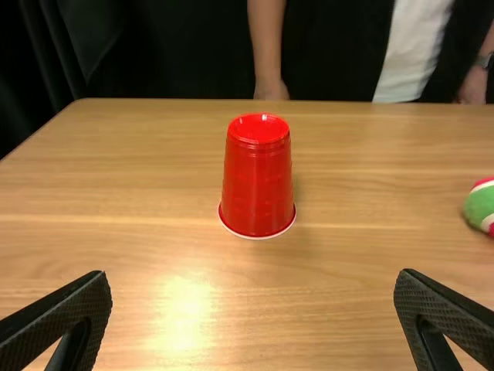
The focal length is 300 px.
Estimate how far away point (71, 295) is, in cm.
6.9
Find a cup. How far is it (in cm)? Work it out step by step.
Position in the image: (256, 210)
Edge pixels: (250, 113), (259, 238)
Apparent size = sqrt((259 - 250)**2 + (238 - 113)**2) = 125 px
Physical size ~ 13.6 cm
Depth = focal length * physical size / apparent size = 300 * 13.6 / 125 = 32.6 cm
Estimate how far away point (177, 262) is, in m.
0.31
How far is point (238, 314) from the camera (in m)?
0.27
